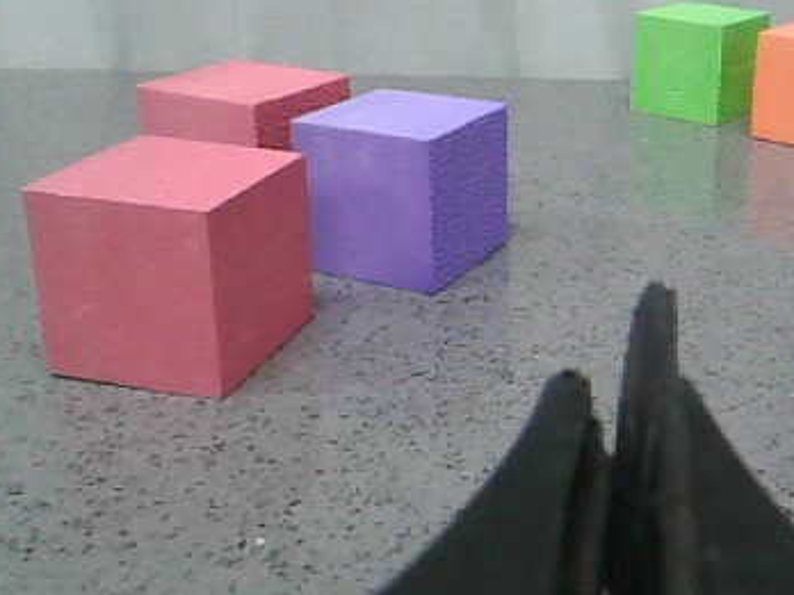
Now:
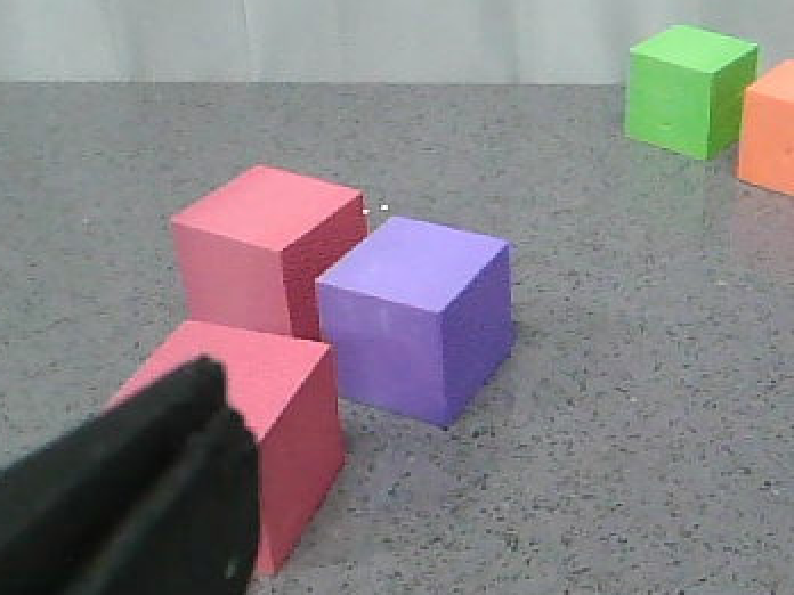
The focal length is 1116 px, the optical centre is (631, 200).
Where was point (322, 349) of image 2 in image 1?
[294, 156]
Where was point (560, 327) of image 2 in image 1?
[562, 228]
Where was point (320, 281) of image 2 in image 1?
[296, 122]
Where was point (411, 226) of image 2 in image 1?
[400, 95]
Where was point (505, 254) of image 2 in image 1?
[504, 116]
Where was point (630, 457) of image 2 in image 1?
hidden
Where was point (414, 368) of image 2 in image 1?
[398, 218]
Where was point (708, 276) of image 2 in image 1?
[724, 198]
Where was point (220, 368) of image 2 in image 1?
on the gripper
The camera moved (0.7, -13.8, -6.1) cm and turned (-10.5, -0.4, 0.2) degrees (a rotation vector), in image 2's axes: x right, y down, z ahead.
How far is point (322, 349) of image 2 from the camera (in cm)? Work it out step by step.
In image 1: (294, 156)
Lens distortion: small
With the camera's turn undone = (294, 156) rotated by (10.5, 0.4, -0.2) degrees = (294, -51)
Parallax in y = -51 - 349 = -400 px
Pixels from centre = -51 - 200 = -251 px
Depth = (focal length · move down - pixels from centre · move ahead) / parallax = (1116 · (-13.8) - (-251) · (-6.1)) / (-400) = (-15400.8 - 1531.1) / (-400) = -16931.9 / (-400) = 42.3 cm
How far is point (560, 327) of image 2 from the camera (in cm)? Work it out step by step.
In image 1: (562, 228)
Lens distortion: small
With the camera's turn undone = (562, 228) rotated by (10.5, 0.4, -0.2) degrees = (569, 22)
Parallax in y = 22 - 327 = -305 px
Pixels from centre = 22 - 200 = -178 px
Depth = (focal length · move down - pixels from centre · move ahead) / parallax = (1116 · (-13.8) - (-178) · (-6.1)) / (-305) = (-15400.8 - 1085.8) / (-305) = -16486.6 / (-305) = 54.1 cm
